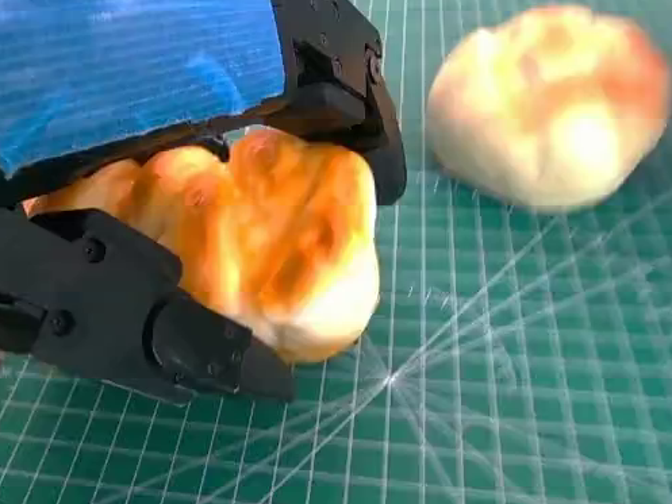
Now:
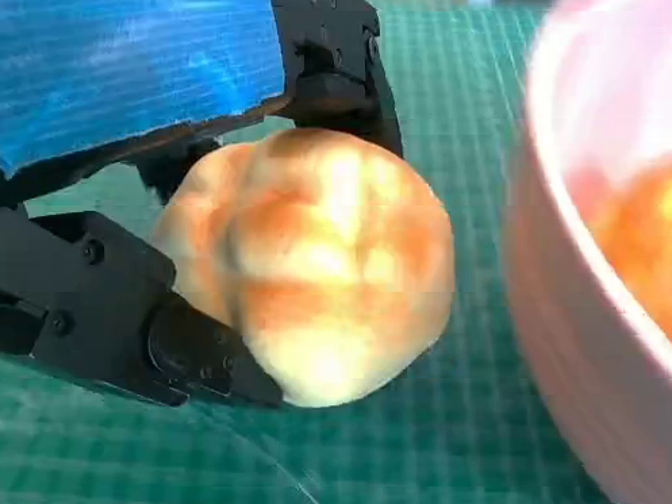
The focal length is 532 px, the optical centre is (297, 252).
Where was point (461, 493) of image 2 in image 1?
out of view
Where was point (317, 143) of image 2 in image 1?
moved
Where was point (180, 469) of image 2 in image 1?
[441, 213]
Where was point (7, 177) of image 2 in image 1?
on the gripper
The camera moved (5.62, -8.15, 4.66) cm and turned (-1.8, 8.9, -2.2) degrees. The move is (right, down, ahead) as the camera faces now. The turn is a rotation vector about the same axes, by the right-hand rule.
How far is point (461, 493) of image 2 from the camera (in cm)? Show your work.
In image 1: out of view, so can't triangulate
Depth ≈ 15.1 cm
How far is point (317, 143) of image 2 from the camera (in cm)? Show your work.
In image 1: it moved, so can't triangulate
Depth ≈ 11.9 cm
